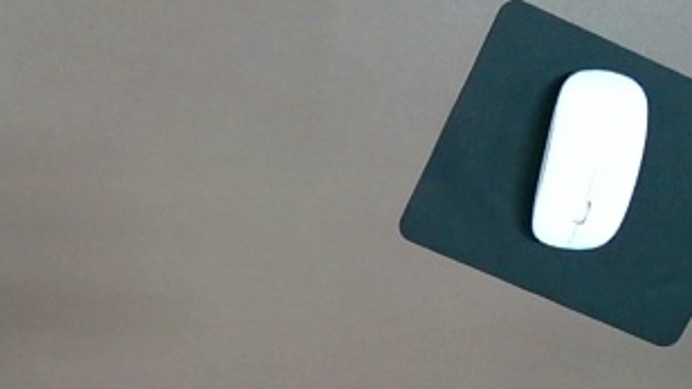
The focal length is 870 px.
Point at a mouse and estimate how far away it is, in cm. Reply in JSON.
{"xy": [592, 158], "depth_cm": 53.5}
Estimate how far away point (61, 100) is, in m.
0.543
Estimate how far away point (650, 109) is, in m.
0.545
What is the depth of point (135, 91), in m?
0.542
